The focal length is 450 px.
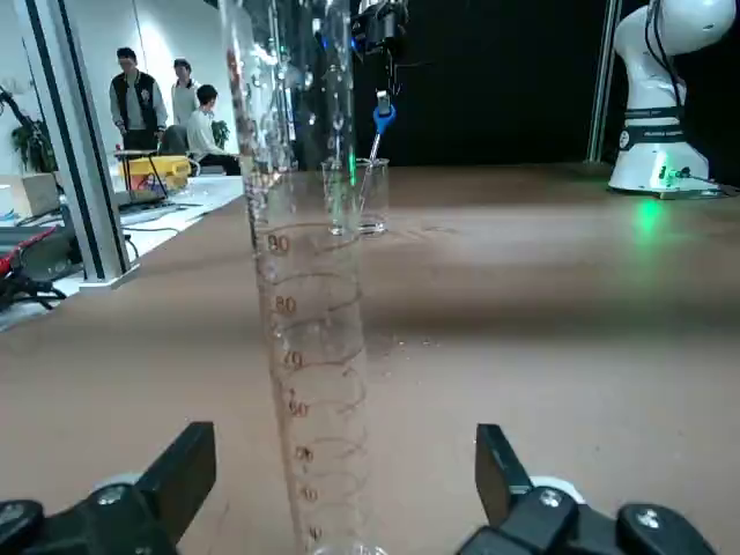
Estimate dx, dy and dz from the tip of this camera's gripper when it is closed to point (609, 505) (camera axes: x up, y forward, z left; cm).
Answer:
(-6.6, 7.7, -13.3)

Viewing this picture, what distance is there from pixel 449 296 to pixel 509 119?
4.463 ft

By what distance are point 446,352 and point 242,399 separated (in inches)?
6.84

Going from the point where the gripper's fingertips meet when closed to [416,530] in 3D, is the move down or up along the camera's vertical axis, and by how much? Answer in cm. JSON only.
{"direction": "down", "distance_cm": 7.4}

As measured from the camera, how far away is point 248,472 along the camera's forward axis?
26.7 cm

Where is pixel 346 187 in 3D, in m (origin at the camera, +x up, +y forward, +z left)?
(0.024, 0.112, 0.006)

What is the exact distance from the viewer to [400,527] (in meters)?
0.23

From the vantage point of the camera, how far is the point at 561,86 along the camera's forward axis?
159.5 centimetres

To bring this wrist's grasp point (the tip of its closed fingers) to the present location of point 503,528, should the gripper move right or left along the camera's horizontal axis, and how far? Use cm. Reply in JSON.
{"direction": "right", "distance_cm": 3.2}

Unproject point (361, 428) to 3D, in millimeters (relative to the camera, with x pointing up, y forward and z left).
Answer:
(-44, 136, 3)

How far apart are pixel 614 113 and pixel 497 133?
1.312 feet

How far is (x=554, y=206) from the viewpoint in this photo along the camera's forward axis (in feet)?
3.08

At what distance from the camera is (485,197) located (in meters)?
1.05

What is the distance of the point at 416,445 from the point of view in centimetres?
28.2

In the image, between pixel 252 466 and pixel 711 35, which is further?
pixel 711 35

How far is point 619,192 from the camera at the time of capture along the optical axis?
1.05 m

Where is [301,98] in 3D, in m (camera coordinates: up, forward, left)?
(0.042, 0.101, 0.016)

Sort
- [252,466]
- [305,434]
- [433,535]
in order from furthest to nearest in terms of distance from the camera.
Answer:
[252,466], [433,535], [305,434]

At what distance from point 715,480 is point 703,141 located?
102.8 centimetres

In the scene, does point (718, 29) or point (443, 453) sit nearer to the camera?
point (443, 453)

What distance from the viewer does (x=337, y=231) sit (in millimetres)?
113

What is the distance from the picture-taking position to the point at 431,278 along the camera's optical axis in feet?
1.85

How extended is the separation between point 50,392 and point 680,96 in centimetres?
119.4

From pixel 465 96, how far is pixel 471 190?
636mm

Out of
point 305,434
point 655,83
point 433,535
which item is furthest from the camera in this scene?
point 655,83

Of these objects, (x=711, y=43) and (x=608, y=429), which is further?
(x=711, y=43)

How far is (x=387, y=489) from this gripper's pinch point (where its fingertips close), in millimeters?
116
